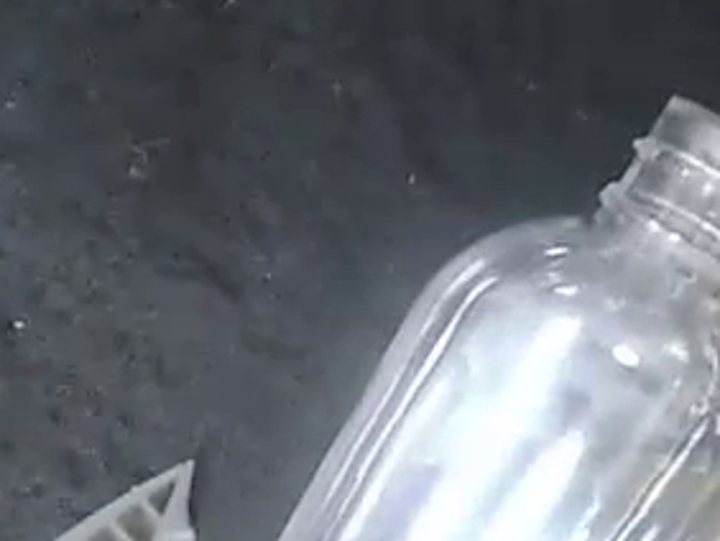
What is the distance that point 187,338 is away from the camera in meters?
0.16

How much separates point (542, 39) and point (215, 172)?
4.6 cm

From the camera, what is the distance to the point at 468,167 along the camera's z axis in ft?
0.49

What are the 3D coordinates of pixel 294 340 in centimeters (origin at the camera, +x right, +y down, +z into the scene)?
(-0.9, 1.0, 16.0)

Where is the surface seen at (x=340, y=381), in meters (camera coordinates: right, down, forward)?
(-0.003, 0.015, 0.160)

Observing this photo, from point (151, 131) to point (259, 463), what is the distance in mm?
49

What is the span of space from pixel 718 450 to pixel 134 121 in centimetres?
8.5

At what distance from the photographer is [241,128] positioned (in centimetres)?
15.4

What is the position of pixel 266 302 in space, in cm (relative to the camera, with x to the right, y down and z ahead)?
(-1.3, 0.4, 15.9)

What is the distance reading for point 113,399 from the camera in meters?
0.17

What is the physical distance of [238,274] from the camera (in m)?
0.16

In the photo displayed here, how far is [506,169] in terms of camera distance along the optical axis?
0.15m

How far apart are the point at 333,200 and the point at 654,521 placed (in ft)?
0.19

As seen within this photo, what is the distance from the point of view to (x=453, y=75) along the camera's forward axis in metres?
0.15

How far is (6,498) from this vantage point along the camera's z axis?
175mm

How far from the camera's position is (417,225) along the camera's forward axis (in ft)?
0.50

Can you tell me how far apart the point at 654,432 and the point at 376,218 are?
0.161 ft

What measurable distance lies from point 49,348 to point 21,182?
24 millimetres
